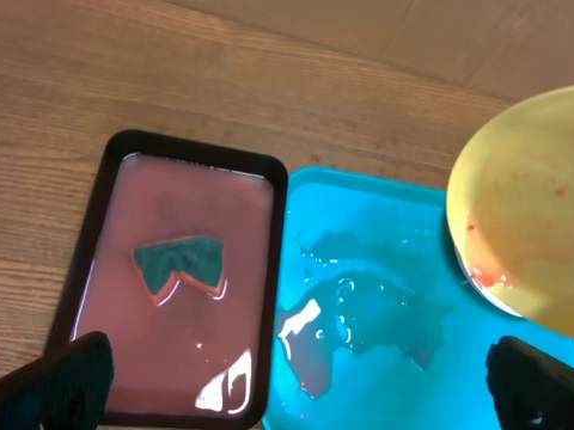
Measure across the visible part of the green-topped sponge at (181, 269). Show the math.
Actual span ≈ 8.2 cm
Opposite edges: (139, 275), (223, 264)
Apparent span = √((223 − 139)² + (275 − 264)²) = 85 px
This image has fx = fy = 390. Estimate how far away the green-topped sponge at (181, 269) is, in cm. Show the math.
Distance = focal length × actual span / apparent span = 390 × 8.2 / 85 = 37.6 cm
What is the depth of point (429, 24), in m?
0.522
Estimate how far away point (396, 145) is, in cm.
53.7
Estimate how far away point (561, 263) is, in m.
0.286
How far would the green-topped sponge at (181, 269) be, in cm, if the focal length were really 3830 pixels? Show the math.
Distance = focal length × actual span / apparent span = 3830 × 8.2 / 85 = 369.5 cm
